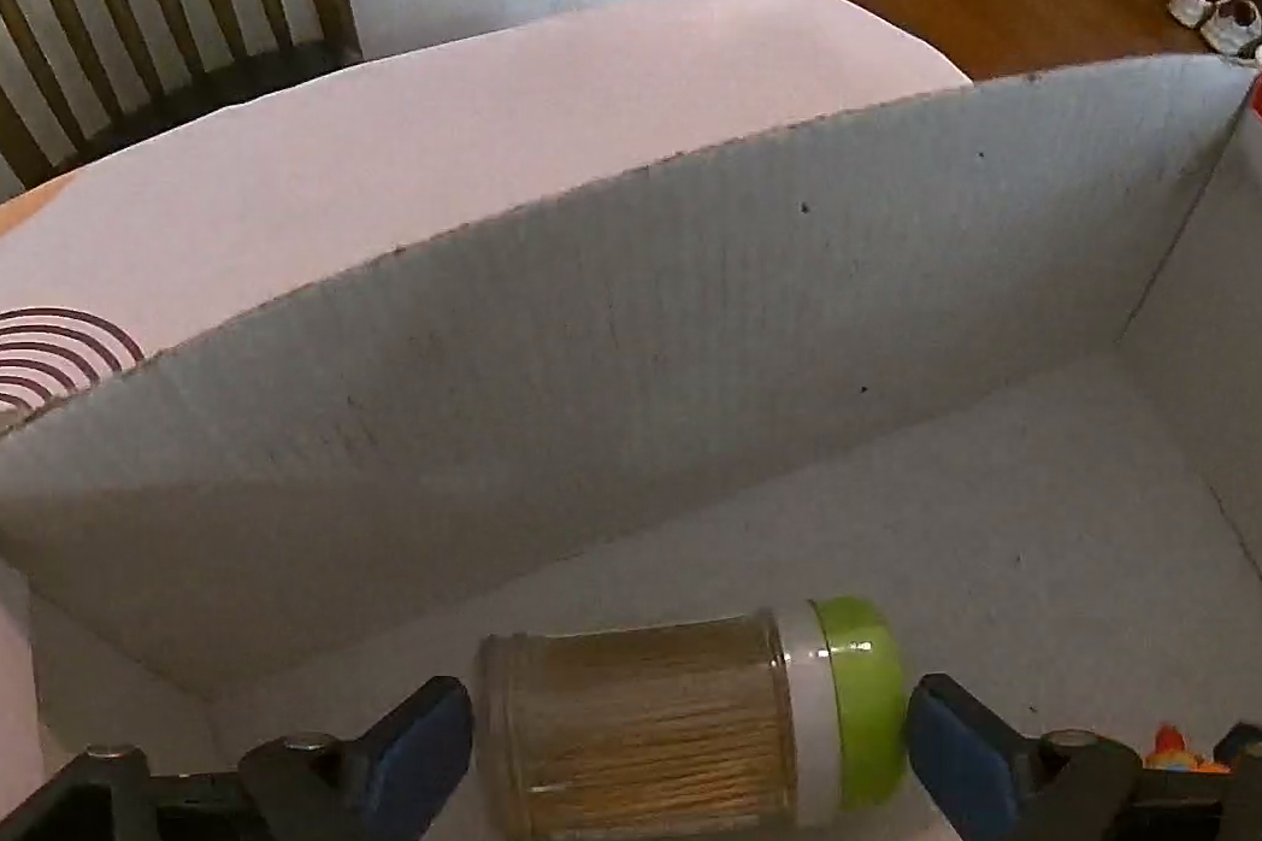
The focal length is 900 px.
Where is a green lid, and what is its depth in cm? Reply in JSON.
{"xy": [867, 706], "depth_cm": 15.4}
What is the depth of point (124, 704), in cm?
15.4
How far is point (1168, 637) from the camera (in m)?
0.20
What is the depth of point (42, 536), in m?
0.12
